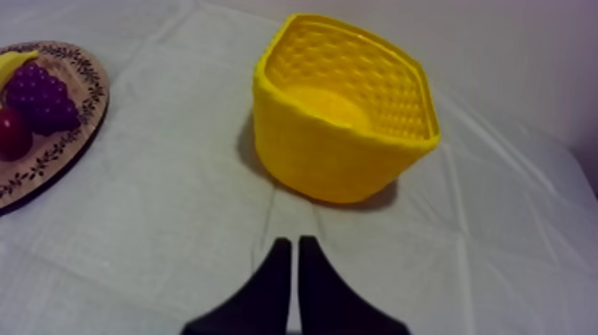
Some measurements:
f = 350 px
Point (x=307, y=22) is 9.8 cm above the table.
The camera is 26.2 cm above the table.
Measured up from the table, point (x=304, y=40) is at 7.1 cm.
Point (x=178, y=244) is 0.0 cm above the table.
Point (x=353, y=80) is 3.5 cm above the table.
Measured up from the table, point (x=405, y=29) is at 6.9 cm.
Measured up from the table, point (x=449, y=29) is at 10.5 cm.
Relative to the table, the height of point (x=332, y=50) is 6.5 cm.
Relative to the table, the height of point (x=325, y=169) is 5.3 cm.
